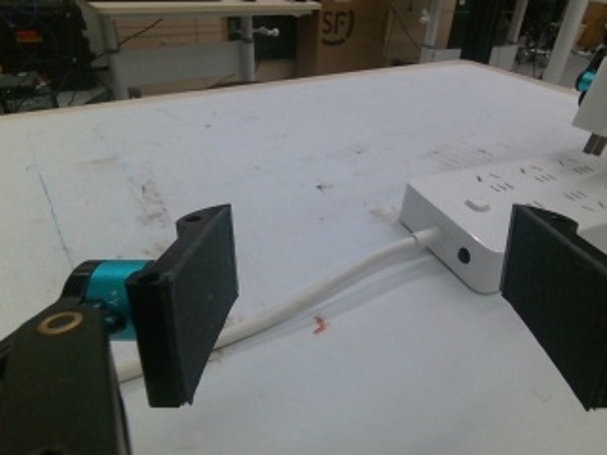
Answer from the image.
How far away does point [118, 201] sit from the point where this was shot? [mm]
It's about 287 millimeters away.

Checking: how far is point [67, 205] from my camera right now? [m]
Roughly 0.280 meters from the viewpoint.

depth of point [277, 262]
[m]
Around 0.239 meters.

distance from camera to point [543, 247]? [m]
0.088 meters, roughly.

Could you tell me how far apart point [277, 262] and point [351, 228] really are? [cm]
The distance is about 6.0 centimeters.

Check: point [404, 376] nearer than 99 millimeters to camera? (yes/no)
No.

